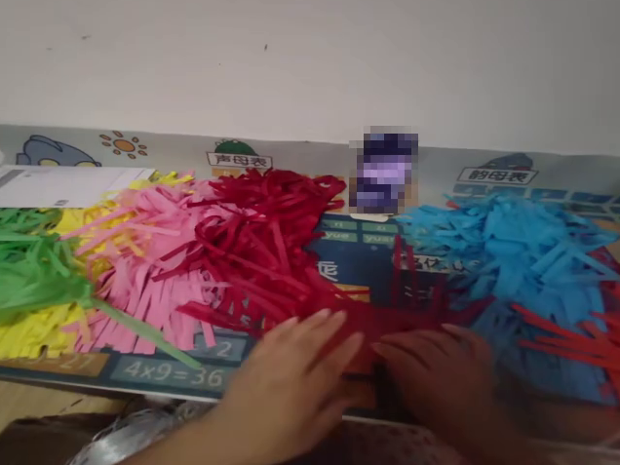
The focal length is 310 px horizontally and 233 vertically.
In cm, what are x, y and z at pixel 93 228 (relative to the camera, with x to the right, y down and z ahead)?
(-33.5, -0.8, 45.2)

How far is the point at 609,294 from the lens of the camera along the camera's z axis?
1.406 ft

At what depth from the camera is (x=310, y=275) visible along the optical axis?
44.6 centimetres

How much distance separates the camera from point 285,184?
21.79 inches

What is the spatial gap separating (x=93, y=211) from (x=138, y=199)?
98 millimetres

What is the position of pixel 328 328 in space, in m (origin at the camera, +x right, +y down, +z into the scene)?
(0.016, 0.115, 0.282)

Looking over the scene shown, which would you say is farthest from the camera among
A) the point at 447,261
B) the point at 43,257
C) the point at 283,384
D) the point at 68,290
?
the point at 447,261

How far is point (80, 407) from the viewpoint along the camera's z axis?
0.928m

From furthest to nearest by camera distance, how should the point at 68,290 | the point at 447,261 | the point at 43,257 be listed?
the point at 447,261 → the point at 43,257 → the point at 68,290

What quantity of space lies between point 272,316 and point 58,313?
265 mm

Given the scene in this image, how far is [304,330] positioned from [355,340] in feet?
0.151

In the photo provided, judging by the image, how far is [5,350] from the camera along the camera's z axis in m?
0.335

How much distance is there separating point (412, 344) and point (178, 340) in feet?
0.863

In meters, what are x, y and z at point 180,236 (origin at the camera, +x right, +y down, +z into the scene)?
(-0.200, 0.008, 0.461)

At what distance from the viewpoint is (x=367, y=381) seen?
359mm

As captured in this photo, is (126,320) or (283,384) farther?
(126,320)

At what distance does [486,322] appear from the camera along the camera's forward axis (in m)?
0.408

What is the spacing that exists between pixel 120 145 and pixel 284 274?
0.485m

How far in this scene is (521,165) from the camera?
0.579 meters

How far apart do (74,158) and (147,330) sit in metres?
0.527

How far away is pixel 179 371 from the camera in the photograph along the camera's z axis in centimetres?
34.0

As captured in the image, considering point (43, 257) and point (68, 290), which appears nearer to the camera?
point (68, 290)

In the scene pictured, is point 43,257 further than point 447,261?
No
